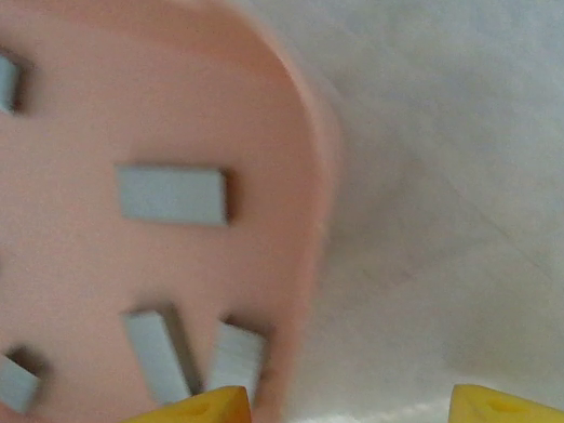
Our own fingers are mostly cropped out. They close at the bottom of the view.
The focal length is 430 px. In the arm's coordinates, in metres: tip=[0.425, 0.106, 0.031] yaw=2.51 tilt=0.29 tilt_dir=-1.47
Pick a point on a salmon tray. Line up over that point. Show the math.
Salmon tray: at (308, 182)
Spot straight below the gripper: (358, 372)
Error right in the image ≈ -0.010 m
Error up in the image ≈ 0.047 m
Image right, in the arm's axes = (cos(yaw), sin(yaw)) = (cos(2.51), sin(2.51)) = (-0.807, 0.590)
Image up, in the arm's axes = (-sin(yaw), cos(yaw)) = (-0.590, -0.807)
Move = error right × image right + error up × image up = -0.010 × (-0.807, 0.590) + 0.047 × (-0.590, -0.807) = (-0.020, -0.044) m
New position = tip + move = (0.425, 0.106) + (-0.020, -0.044) = (0.405, 0.062) m
Length of the move = √((-0.020)² + (-0.044)²) = 0.048 m
Lined up before moving (within 0.02 m)? 0.048 ≥ 0.02, so no
